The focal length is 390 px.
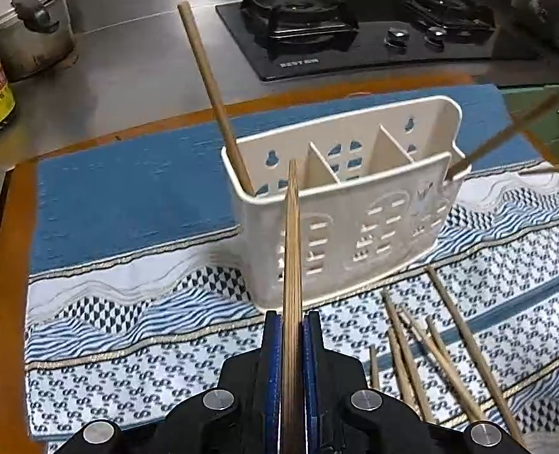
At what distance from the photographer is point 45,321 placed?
0.314 m

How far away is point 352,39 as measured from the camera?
0.736 meters

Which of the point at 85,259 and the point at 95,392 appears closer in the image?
the point at 95,392

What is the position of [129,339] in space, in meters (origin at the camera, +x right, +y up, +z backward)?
(-0.131, -0.098, -0.312)

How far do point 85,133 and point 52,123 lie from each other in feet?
0.296

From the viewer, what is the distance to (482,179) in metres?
0.433

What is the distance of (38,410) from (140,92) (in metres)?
0.515

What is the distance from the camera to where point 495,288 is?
1.098 ft

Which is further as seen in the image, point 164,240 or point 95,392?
point 164,240

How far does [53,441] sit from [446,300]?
372 millimetres

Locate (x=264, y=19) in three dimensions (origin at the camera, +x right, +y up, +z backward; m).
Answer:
(-0.034, 0.429, -0.725)

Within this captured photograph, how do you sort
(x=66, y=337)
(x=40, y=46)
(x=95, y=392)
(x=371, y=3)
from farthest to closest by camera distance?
(x=371, y=3) > (x=40, y=46) > (x=66, y=337) > (x=95, y=392)

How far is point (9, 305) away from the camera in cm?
33.5

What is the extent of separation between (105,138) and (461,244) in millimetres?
482

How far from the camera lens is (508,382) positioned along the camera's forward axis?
0.925 ft

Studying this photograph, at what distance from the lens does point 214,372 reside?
295mm

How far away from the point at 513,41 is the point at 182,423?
1.122 m

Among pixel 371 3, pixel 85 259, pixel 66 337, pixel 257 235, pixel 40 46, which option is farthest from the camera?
pixel 371 3

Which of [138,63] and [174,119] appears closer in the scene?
[174,119]

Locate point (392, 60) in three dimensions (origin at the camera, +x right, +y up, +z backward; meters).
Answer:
(0.217, 0.323, -0.681)

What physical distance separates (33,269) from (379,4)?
3.244 ft

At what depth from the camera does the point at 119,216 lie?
396 mm

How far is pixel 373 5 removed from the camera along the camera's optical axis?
885 millimetres
